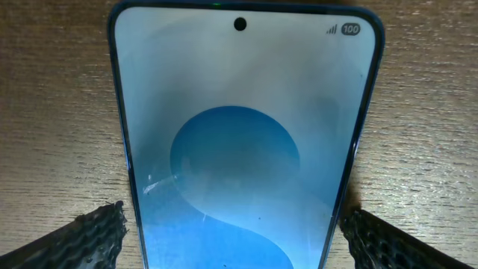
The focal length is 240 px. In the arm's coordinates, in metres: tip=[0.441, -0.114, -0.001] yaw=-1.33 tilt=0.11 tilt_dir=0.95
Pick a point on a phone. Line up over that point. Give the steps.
Phone: pixel (244, 77)
Where the gripper would land: (237, 221)
Gap right in the picture ≈ 0.002 m
Gap up in the picture ≈ 0.056 m
Picture right, in the arm's axes = (cos(yaw), sin(yaw)) = (cos(-1.33), sin(-1.33)) = (0.238, -0.971)
Picture up, in the arm's axes = (-sin(yaw), cos(yaw)) = (0.971, 0.238)
Move = gap right × picture right + gap up × picture up = 0.002 × (0.238, -0.971) + 0.056 × (0.971, 0.238) = (0.055, 0.011) m
Goal = tip + move = (0.441, -0.114) + (0.055, 0.011) = (0.496, -0.103) m
Length of the move = √(0.055² + 0.011²) = 0.056 m
Lined up already (within 0.02 m)? 0.056 ≥ 0.02, so no
